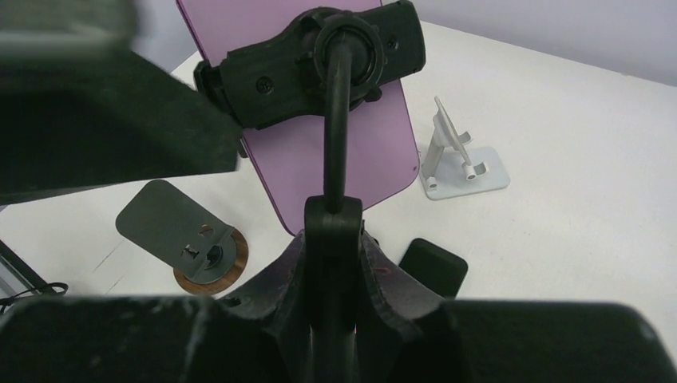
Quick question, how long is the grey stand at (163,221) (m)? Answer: 0.134 meters
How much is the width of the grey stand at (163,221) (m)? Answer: 0.067 meters
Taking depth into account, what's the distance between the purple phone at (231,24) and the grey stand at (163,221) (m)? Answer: 0.288 meters
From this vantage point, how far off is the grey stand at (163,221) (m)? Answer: 0.355 meters
